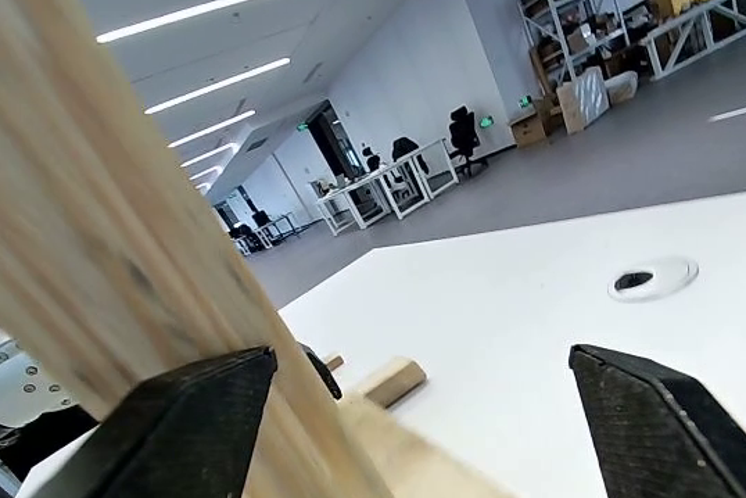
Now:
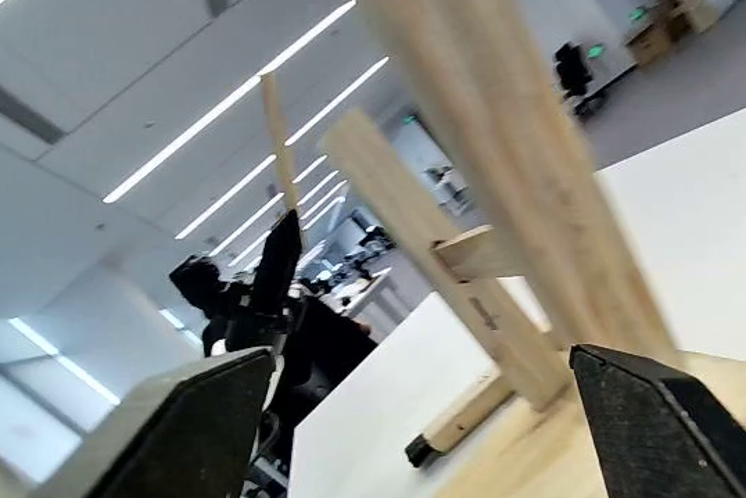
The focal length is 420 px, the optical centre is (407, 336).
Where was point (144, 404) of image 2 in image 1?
on the gripper
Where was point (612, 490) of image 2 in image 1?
on the gripper
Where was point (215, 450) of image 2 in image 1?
on the gripper
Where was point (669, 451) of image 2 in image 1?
on the gripper
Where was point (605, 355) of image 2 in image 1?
on the gripper
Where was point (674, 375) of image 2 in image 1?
on the gripper
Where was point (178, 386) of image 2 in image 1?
on the gripper
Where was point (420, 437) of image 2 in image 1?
out of view
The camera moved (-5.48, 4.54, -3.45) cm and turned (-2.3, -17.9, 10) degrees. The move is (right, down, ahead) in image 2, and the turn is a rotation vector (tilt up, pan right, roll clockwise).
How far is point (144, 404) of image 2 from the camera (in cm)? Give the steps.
Same point in image 1: it moves with the camera, so can't triangulate
Estimated depth ≈ 6.5 cm
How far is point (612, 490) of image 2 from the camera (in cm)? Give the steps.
Same point in image 1: it moves with the camera, so can't triangulate
Estimated depth ≈ 8.6 cm
